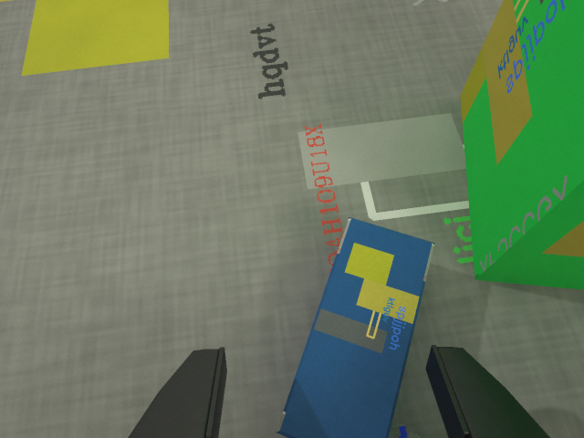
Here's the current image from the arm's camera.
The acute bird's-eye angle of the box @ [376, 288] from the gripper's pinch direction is 69°.
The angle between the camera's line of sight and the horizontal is 64°.
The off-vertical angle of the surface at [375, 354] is 90°.
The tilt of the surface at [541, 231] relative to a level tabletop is 90°.
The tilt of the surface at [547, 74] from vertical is 0°.
